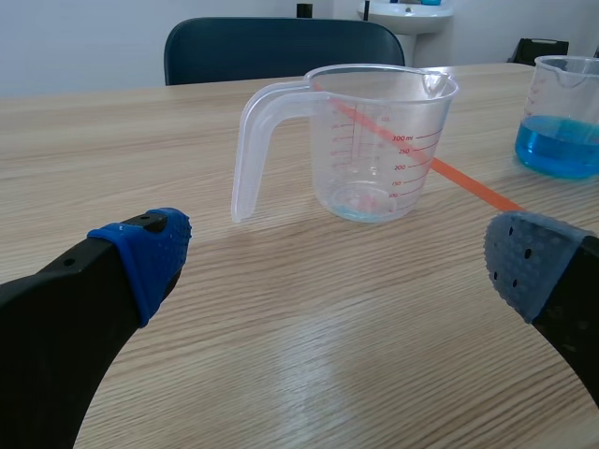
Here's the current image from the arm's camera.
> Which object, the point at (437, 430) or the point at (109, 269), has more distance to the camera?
The point at (437, 430)
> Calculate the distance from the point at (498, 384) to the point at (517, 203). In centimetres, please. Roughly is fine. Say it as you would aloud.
Eighteen centimetres
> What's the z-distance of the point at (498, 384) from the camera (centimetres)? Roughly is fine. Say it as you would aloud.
Sixteen centimetres
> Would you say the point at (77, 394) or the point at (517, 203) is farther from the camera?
The point at (517, 203)
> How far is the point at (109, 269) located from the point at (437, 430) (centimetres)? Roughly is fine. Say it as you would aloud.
Thirteen centimetres
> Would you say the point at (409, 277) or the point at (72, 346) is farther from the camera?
The point at (409, 277)
